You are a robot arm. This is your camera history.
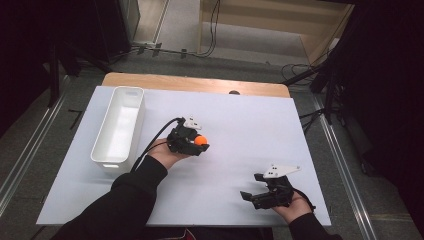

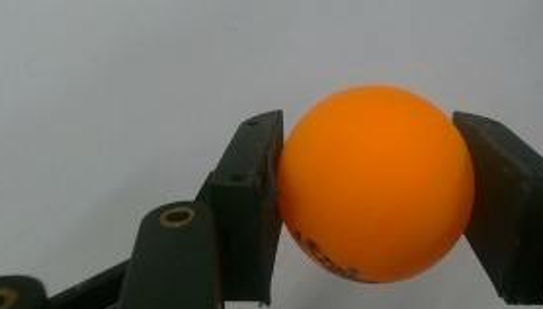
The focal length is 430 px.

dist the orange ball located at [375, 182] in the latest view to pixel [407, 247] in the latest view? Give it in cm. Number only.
1.4
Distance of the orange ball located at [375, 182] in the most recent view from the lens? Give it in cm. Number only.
7.6
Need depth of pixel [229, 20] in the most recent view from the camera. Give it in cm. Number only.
19.6
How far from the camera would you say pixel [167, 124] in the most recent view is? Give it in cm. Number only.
17.5
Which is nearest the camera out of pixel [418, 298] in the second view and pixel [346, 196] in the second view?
pixel [346, 196] in the second view
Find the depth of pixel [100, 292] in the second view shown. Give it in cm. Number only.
7.2
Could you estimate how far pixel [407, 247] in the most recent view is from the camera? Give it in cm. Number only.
7.7
